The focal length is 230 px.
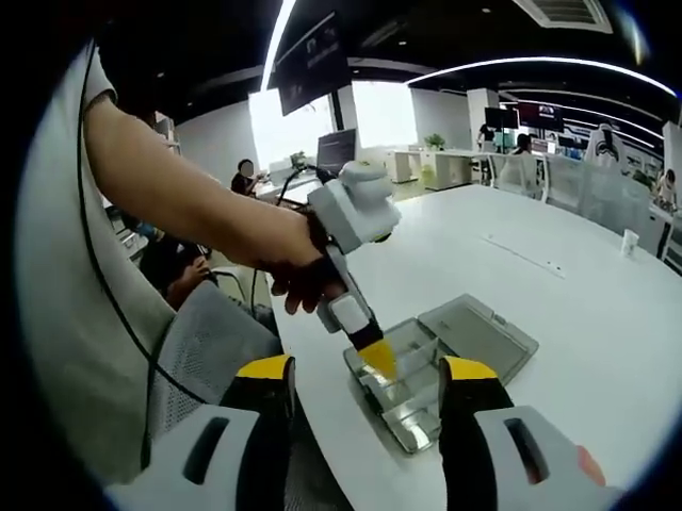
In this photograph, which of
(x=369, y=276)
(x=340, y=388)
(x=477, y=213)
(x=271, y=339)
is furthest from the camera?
(x=477, y=213)

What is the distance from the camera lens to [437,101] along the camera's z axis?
4.531 meters

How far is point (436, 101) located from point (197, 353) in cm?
643.2

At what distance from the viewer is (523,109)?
170.0 cm

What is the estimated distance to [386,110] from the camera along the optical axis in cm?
430.8

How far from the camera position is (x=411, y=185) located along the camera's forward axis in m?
4.398

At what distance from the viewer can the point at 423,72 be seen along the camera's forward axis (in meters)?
3.564

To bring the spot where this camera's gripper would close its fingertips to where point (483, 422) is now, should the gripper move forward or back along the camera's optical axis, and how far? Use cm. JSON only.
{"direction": "back", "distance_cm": 7.7}

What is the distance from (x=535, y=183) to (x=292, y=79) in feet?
7.324

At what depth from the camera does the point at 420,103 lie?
14.605 ft

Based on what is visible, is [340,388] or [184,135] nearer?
[340,388]

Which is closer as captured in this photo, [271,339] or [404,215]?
[271,339]

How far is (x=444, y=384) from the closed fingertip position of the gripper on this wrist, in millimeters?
52

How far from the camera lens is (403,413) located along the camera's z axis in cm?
20.7

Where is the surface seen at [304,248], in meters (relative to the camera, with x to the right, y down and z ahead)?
(-0.043, -0.009, 0.174)

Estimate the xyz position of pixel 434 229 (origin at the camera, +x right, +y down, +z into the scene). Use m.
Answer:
(0.235, -0.094, 0.668)

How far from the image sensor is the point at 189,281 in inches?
29.71

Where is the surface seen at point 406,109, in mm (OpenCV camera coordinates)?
(1149, -3603, 4426)

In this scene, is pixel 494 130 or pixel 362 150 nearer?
pixel 494 130

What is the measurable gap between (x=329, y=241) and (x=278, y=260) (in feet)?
0.148

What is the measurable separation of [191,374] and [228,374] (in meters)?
0.065

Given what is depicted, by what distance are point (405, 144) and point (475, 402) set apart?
219.96 inches

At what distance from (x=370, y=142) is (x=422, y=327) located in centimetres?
503.5

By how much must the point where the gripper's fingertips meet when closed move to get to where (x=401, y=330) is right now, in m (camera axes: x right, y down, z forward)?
(0.049, 0.045, 0.175)

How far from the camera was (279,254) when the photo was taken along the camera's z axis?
0.554ft

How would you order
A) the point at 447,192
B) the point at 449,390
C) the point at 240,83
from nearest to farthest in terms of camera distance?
the point at 449,390
the point at 447,192
the point at 240,83

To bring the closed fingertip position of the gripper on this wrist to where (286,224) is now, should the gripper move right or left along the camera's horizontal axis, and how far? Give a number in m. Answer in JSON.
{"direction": "left", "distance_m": 0.069}
